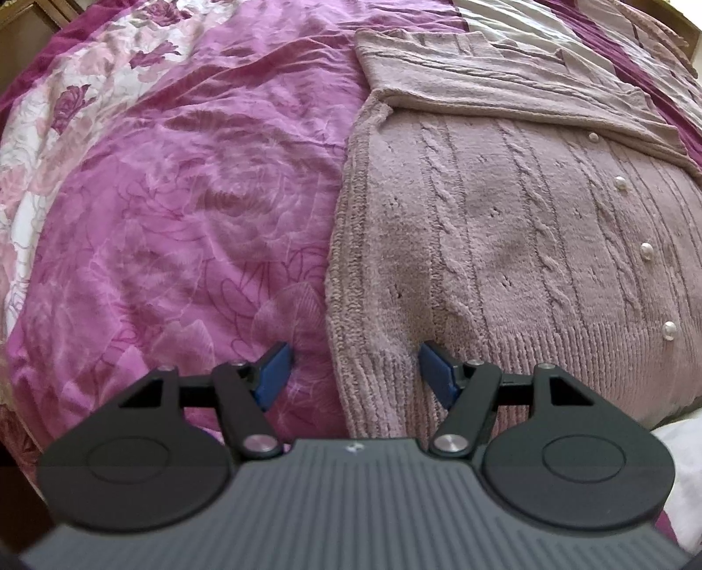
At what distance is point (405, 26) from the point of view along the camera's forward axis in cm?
39.0

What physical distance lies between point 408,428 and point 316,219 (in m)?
0.125

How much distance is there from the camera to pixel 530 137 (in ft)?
0.778

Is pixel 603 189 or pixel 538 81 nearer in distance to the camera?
pixel 603 189

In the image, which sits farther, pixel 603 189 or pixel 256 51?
pixel 256 51

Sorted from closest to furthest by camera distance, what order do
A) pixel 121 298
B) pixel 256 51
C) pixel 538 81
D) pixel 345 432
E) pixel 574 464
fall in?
pixel 574 464, pixel 345 432, pixel 121 298, pixel 538 81, pixel 256 51

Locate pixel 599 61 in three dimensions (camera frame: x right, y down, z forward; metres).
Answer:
(0.436, -0.373, 0.366)

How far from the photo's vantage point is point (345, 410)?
0.447 ft

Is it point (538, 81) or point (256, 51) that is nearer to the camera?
point (538, 81)

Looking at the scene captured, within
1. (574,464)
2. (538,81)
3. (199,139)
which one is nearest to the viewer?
(574,464)

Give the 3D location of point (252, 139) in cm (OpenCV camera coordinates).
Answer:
(-8.2, -10.3, 23.4)

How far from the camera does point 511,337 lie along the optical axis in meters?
0.156

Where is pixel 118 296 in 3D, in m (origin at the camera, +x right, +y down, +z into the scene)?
(-0.150, 0.017, 0.166)

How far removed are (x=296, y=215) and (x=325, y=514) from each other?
6.71 inches

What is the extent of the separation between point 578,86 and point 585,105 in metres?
0.061

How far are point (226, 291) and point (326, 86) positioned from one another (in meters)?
0.215

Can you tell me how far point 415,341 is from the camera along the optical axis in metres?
0.156

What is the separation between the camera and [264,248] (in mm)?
185

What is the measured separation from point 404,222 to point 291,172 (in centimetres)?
8.4

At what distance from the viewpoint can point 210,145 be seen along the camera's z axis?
0.792 feet

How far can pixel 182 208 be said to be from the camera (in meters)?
0.205

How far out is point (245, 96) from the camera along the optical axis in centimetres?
27.8

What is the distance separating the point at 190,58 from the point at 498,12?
0.541 meters
